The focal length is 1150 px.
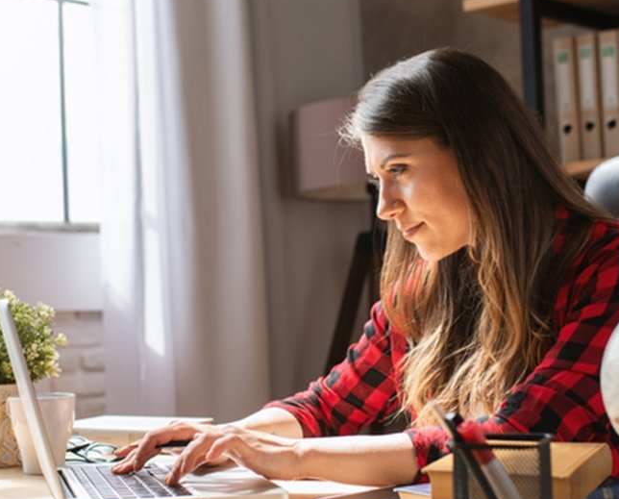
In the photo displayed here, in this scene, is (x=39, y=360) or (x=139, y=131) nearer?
(x=39, y=360)

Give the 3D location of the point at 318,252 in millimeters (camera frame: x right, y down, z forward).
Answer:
(27, 9, 3358)

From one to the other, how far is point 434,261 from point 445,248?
2.3 inches

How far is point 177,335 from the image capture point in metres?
2.89

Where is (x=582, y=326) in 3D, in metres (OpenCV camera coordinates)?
(0.32, 0.09, 1.32)

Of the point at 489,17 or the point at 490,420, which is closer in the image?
the point at 490,420

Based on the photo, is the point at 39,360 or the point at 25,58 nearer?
the point at 39,360

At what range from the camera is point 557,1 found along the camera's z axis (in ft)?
9.25

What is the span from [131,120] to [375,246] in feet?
2.26

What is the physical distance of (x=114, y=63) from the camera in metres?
2.86

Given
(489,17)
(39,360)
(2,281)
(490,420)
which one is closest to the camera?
(490,420)

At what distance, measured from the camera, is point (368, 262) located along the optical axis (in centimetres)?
325

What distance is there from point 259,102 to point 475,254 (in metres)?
1.71

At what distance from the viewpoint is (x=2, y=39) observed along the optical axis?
2.92m

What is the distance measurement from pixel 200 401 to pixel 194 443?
5.52 ft

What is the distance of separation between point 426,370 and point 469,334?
0.08 m

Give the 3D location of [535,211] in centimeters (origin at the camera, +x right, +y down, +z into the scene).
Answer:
(30, -5, 150)

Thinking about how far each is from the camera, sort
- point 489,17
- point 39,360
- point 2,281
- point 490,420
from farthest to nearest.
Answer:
point 489,17 > point 2,281 > point 39,360 > point 490,420

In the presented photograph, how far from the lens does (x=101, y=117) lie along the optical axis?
285 centimetres

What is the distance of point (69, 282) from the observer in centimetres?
282

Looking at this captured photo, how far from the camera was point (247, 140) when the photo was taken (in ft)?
9.89

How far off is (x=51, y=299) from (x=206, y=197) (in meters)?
0.47

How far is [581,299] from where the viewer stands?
4.59 ft
